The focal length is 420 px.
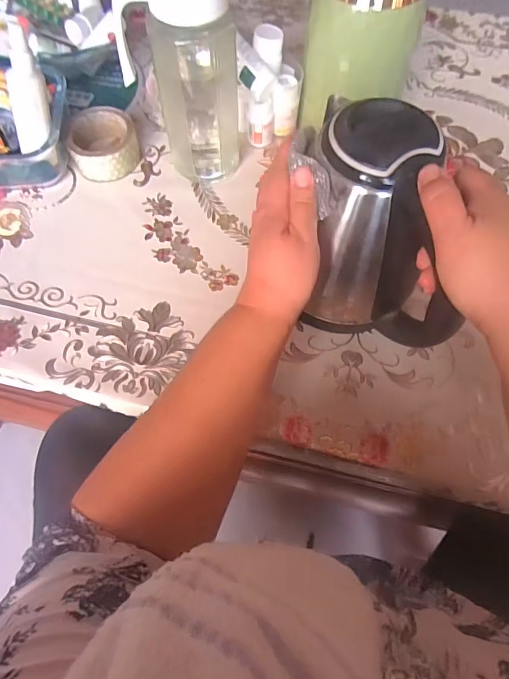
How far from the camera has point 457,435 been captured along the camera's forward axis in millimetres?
396

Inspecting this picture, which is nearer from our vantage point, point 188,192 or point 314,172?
point 314,172

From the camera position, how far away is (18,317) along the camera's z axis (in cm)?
44.4

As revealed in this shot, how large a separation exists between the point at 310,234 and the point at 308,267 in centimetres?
2.4

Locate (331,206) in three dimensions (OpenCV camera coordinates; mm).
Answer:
(59, -102, 317)

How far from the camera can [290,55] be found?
657mm

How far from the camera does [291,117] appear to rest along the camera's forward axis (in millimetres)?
538

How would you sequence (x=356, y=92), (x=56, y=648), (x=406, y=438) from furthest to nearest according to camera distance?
(x=356, y=92)
(x=406, y=438)
(x=56, y=648)

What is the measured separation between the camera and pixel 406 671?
0.662ft

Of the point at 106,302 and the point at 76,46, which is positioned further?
the point at 76,46

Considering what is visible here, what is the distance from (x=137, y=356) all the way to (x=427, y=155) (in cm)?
31.5

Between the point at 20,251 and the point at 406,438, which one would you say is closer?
the point at 406,438

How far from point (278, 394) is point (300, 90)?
15.15 inches

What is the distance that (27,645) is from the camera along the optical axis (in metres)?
0.19

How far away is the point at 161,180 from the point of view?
1.753ft

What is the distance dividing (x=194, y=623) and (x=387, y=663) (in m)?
0.11

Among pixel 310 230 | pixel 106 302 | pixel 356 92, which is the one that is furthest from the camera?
pixel 356 92

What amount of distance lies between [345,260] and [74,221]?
334 mm

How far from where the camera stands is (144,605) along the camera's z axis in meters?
0.18

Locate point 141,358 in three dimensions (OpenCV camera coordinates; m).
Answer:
(-0.116, 0.020, 0.428)

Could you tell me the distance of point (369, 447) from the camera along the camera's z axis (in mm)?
390

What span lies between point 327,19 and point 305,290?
35.0 cm

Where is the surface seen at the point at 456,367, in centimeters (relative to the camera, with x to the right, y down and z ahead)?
(20.6, 2.9, 42.5)
